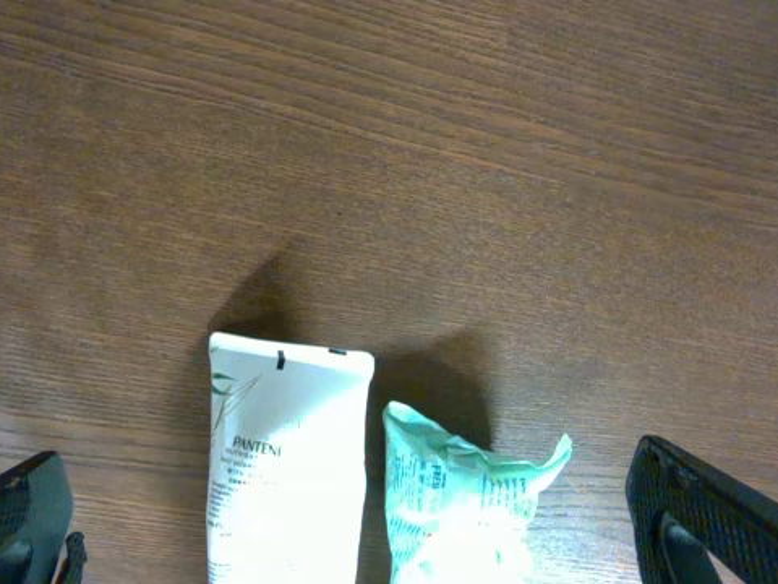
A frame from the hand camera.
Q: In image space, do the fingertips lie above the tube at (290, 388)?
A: No.
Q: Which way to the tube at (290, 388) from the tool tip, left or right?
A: To center on the tube at (290, 388), the arm must translate left.
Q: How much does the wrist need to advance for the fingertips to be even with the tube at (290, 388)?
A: The gripper's remaining advance to be level with the tube at (290, 388) is 0.095 metres.
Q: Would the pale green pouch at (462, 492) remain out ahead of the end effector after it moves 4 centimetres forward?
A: yes
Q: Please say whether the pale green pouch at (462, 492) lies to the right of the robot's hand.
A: yes
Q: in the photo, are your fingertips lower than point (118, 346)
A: Yes.
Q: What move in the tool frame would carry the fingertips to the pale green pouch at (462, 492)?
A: In the end effector's own frame, reaching the pale green pouch at (462, 492) takes a move of 0.049 metres right, 0.086 metres down and 0.077 metres forward.
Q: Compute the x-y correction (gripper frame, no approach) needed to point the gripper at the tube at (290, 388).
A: In the gripper's own frame, pointing the fingers straight at the tube at (290, 388) calls for a shift of 0.017 metres left and 0.050 metres down.
